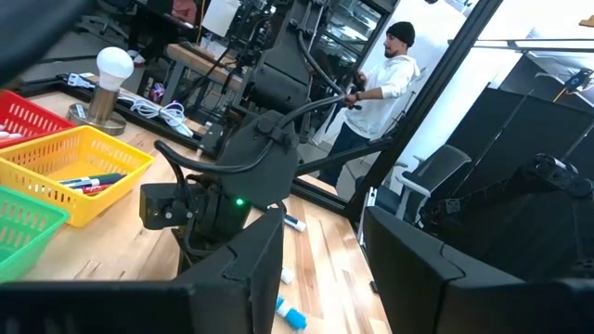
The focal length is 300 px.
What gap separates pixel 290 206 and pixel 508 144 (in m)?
2.257

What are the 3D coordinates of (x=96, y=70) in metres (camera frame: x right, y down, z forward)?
(-2.135, -1.051, 3.130)

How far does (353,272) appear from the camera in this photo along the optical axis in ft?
1.896

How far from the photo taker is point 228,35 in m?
2.067

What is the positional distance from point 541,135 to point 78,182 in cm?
258.7

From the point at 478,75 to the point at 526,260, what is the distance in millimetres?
2374

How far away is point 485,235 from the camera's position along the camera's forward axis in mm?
2219

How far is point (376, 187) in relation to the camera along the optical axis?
0.771m

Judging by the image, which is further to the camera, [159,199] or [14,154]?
[14,154]

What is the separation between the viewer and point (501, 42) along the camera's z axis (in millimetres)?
3165

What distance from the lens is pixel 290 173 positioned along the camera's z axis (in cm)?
25.9

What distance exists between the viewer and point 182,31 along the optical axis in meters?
3.534

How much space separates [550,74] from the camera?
383.0cm

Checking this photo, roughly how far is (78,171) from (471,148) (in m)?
2.797

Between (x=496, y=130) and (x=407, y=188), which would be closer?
(x=407, y=188)

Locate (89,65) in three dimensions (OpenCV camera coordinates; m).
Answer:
(-2.193, -1.094, 3.114)

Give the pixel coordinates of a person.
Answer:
[385,79]

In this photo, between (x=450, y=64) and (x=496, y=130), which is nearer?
(x=450, y=64)
